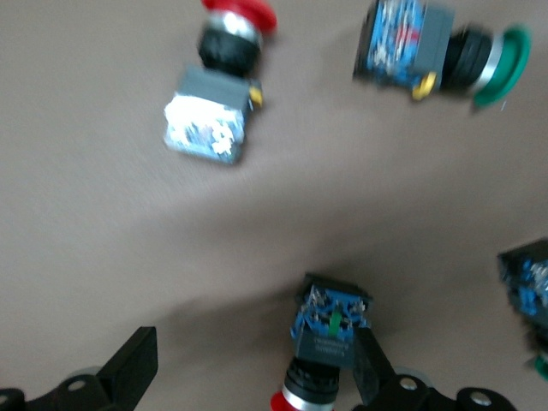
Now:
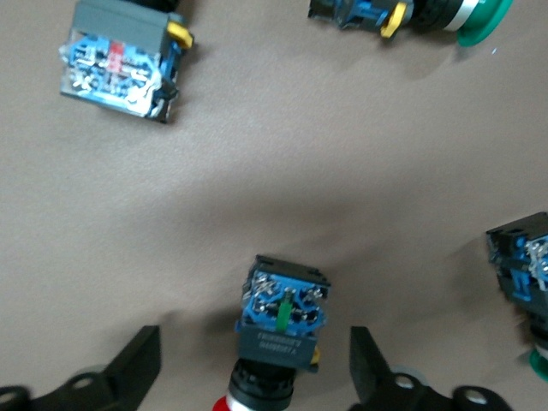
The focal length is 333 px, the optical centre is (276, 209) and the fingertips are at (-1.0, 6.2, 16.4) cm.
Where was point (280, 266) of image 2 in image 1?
[331, 282]
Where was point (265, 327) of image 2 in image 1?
[319, 333]
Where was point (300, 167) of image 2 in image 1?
[342, 198]
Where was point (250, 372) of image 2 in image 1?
[304, 370]
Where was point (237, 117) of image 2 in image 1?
[291, 158]
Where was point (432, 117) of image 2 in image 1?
[453, 160]
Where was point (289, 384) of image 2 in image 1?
[337, 381]
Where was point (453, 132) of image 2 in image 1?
[470, 171]
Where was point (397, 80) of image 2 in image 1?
[424, 130]
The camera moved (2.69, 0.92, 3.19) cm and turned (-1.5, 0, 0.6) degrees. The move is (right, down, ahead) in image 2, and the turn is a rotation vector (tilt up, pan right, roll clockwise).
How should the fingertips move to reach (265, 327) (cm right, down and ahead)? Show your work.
Same point in image 1: (319, 333)
Lens distortion: small
Corrected for the turn = (319, 333) rotated by (1.5, 0, -0.6) degrees = (320, 323)
Parallax in x = 320 - 265 = 55 px
Pixels from centre = 320 - 276 = 44 px
Depth = (focal length * move right - pixels from centre * move ahead) / parallax = (333 * 2.69 - 44 * 3.19) / 55 = (895.77 - 140.36) / 55 = 755.41 / 55 = 13.7 cm
Right of the camera = (x - centre x) * depth / focal length = (265 - 276) * 13.7 / 333 = -0.5 cm
Down from the camera = (y - centre y) * depth / focal length = (327 - 209) * 13.7 / 333 = 4.9 cm
Offset = (right, down, depth) - fingertips = (-0.5, 4.9, 13.7) - (-1.0, 6.2, 16.4) = (0.5, -1.3, -2.7) cm
Would the fingertips close on that exact spot? maybe
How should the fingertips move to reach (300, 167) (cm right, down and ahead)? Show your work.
Same point in image 1: (342, 198)
Lens distortion: small
Corrected for the turn = (342, 198) rotated by (1.5, 0, -0.6) degrees = (342, 189)
Parallax in x = 342 - 300 = 42 px
Pixels from centre = 342 - 276 = 66 px
Depth = (focal length * move right - pixels from centre * move ahead) / parallax = (333 * 2.69 - 66 * 3.19) / 42 = (895.77 - 210.54) / 42 = 685.23 / 42 = 16.3 cm
Right of the camera = (x - centre x) * depth / focal length = (300 - 276) * 16.3 / 333 = 1.2 cm
Down from the camera = (y - centre y) * depth / focal length = (167 - 209) * 16.3 / 333 = -2.1 cm
Offset = (right, down, depth) - fingertips = (1.2, -2.1, 16.3) - (-1.0, 6.2, 16.4) = (2.2, -8.3, -0.1) cm
Would the fingertips close on that exact spot? no
